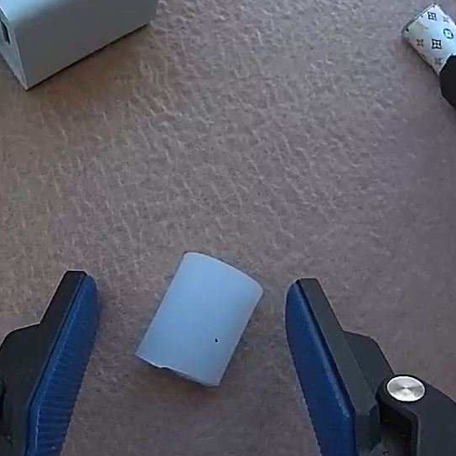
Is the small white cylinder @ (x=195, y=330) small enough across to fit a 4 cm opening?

Yes.

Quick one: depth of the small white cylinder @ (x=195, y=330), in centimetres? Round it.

11

